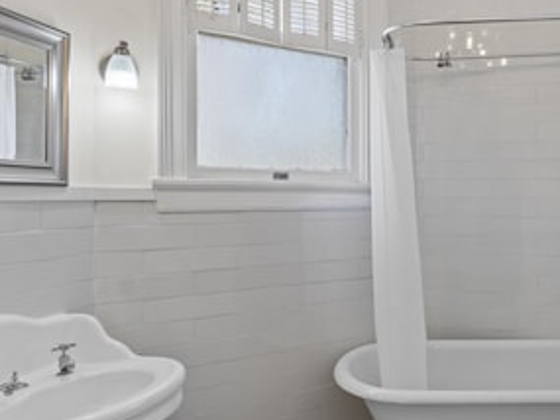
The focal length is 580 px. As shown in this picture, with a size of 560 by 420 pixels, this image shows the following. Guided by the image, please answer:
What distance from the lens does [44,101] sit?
6.83 feet

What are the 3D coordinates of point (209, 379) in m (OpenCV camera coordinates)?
(-0.26, 0.67, 2.55)

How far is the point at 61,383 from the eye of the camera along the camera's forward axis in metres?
1.96

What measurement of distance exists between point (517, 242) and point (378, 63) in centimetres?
108

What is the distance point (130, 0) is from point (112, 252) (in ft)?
3.15

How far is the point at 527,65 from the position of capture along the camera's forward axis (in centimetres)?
251

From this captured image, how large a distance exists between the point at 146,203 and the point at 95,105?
1.35 ft

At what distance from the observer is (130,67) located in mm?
2262

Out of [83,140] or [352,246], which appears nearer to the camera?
[83,140]

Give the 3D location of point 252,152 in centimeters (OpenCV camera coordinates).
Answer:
(-11, -27, 269)

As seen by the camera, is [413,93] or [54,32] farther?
[413,93]

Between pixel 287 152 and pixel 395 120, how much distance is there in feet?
1.83

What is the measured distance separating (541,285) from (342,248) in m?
0.96

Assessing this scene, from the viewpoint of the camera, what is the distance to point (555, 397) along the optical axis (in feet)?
6.57

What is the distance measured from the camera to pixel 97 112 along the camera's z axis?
232 centimetres

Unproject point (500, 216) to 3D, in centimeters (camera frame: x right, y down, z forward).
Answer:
(105, 4, 266)

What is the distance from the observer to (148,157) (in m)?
2.41

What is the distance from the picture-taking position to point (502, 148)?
2618 millimetres

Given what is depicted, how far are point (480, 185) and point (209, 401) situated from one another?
150 cm

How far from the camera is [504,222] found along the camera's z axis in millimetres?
2655
